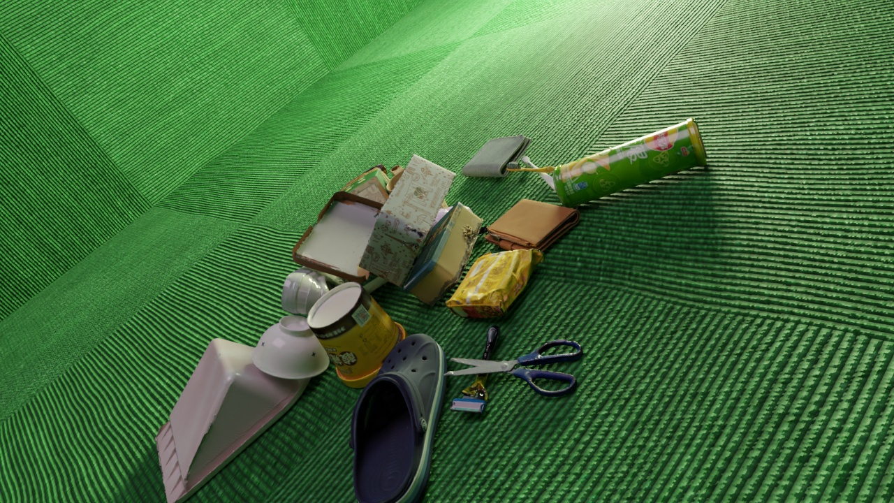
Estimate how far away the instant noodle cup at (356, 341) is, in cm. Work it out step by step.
Edges: (315, 302), (380, 368)
Actual size across the line of sight ≈ 13.4 cm
Size in pixels = √((380 - 315)² + (368 - 302)²) = 93 px
Focal length ≈ 640 px
Depth = focal length · actual size / size in pixels = 640 · 13.4 / 93 = 92.2 cm
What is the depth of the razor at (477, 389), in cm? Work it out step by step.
Edges: (491, 326), (471, 412)
Actual size across the line of sight ≈ 11.0 cm
Size in pixels = √((491 - 471)² + (412 - 326)²) = 88 px
Depth = focal length · actual size / size in pixels = 640 · 11.0 / 88 = 80.0 cm
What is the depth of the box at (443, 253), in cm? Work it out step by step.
Edges: (470, 209), (418, 299)
Actual size across the line of sight ≈ 16.4 cm
Size in pixels = √((470 - 418)² + (299 - 209)²) = 104 px
Depth = focal length · actual size / size in pixels = 640 · 16.4 / 104 = 100.9 cm
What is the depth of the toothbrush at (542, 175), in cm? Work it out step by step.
Edges: (522, 156), (555, 186)
Actual size across the line of sight ≈ 7.8 cm
Size in pixels = √((555 - 522)² + (186 - 156)²) = 45 px
Depth = focal length · actual size / size in pixels = 640 · 7.8 / 45 = 110.9 cm
